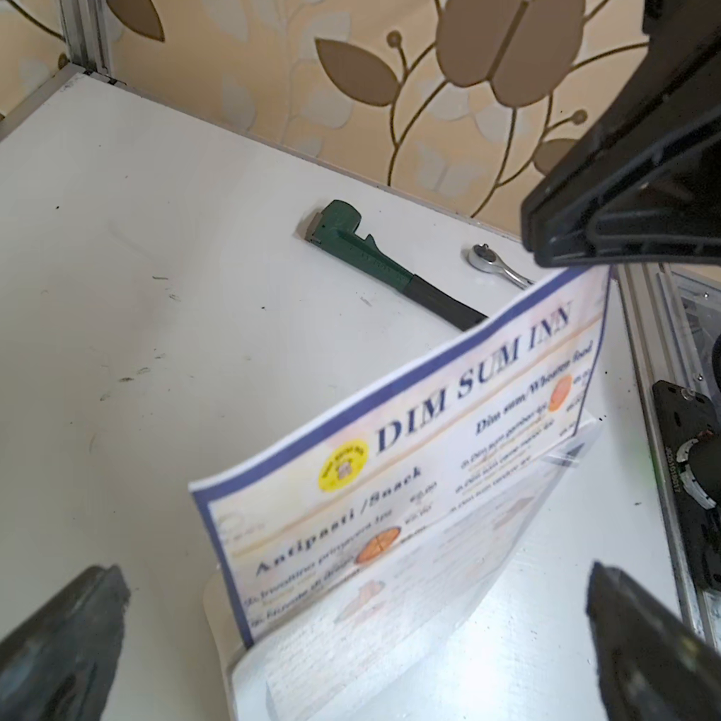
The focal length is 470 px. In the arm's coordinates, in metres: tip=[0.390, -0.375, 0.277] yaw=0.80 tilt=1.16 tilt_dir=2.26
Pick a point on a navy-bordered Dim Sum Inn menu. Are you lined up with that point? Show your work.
Navy-bordered Dim Sum Inn menu: pixel (412, 460)
Where the gripper would land if it went straight down: (300, 641)
Gap right in the picture ≈ 0.025 m
Gap up in the picture ≈ 0.039 m
Picture right, in the arm's axes = (cos(yaw), sin(yaw)) = (cos(0.80), sin(0.80)) = (0.697, 0.717)
Picture up, in the arm's axes = (-sin(yaw), cos(yaw)) = (-0.717, 0.697)
Move = gap right · picture right + gap up · picture up = 0.025 · (0.697, 0.717) + 0.039 · (-0.717, 0.697) = (-0.011, 0.045) m
Target = tip + move = (0.390, -0.375) + (-0.011, 0.045) = (0.379, -0.330) m
Length of the move = √((-0.011)² + 0.045²) = 0.046 m
Lined up (within 0.02 m)? 0.046 ≥ 0.02, so no
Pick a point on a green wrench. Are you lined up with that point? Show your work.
Green wrench: pixel (370, 255)
Where the gripper would land if it went straight down: (300, 641)
Gap right in the picture ≈ 0.075 m
Gap up in the picture ≈ 0.342 m
Picture right, in the arm's axes = (cos(yaw), sin(yaw)) = (cos(0.80), sin(0.80)) = (0.697, 0.717)
Picture up, in the arm's axes = (-sin(yaw), cos(yaw)) = (-0.717, 0.697)
Move = gap right · picture right + gap up · picture up = 0.075 · (0.697, 0.717) + 0.342 · (-0.717, 0.697) = (-0.193, 0.292) m
Target = tip + move = (0.390, -0.375) + (-0.193, 0.292) = (0.197, -0.083) m
Length of the move = √((-0.193)² + 0.292²) = 0.350 m
Lined up (within 0.02 m)? 0.350 ≥ 0.02, so no
